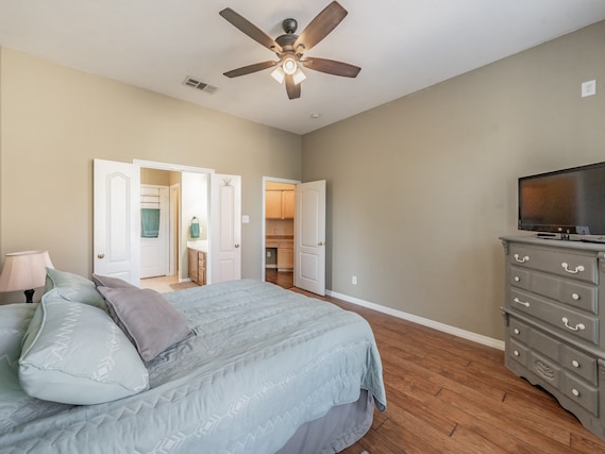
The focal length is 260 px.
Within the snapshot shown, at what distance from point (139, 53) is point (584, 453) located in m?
4.63

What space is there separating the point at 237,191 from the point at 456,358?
11.5 ft

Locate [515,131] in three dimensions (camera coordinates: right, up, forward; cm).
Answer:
(211, 96, 262)

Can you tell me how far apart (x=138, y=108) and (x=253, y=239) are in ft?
7.99

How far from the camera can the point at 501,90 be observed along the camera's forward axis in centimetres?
270

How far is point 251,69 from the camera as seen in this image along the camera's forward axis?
2.33 meters

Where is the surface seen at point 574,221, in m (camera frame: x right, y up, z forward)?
(2.00, 0.04, 1.95)

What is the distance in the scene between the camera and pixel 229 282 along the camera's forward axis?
2.44 metres

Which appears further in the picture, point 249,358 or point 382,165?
point 382,165

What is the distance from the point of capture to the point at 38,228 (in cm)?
261

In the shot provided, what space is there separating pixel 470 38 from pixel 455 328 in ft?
9.83

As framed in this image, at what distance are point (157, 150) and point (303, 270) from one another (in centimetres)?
305

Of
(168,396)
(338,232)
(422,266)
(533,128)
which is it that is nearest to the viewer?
(168,396)

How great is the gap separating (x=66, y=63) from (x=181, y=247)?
11.5ft

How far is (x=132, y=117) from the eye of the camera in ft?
10.4

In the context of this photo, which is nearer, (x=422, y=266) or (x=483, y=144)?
(x=483, y=144)

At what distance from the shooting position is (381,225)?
3.79m

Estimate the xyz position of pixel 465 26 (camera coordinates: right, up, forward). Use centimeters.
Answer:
(138, 172, 222)

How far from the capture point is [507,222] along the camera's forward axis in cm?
267

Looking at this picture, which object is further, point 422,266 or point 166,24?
point 422,266

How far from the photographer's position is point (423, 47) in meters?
2.48

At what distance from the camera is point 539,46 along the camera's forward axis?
247 cm

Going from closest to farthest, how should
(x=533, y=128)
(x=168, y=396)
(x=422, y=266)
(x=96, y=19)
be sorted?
(x=168, y=396), (x=96, y=19), (x=533, y=128), (x=422, y=266)
